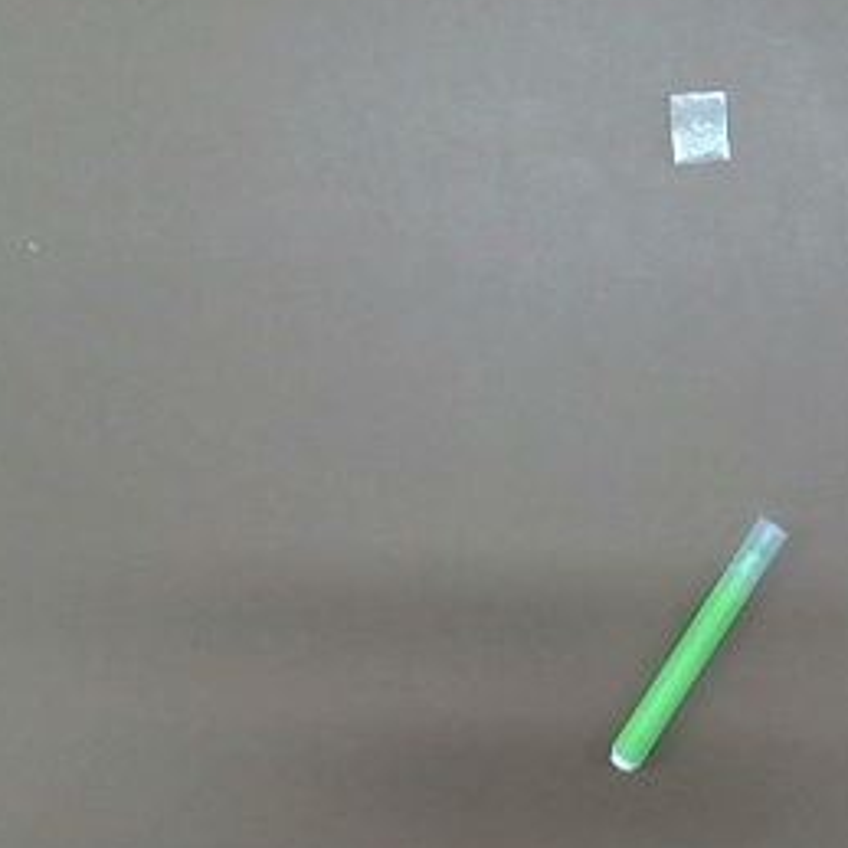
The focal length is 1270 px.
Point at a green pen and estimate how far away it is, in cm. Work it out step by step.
Location: (721, 610)
Edges: (618, 768), (774, 526)
Apparent size = √((774 − 618)² + (768 − 526)²) = 288 px
True size ≈ 13.0 cm
Depth = focal length × true size ÷ apparent size = 1270 × 13.0 ÷ 288 = 57.3 cm
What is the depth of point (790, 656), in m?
0.576
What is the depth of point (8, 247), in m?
0.568
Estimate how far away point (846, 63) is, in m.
0.540
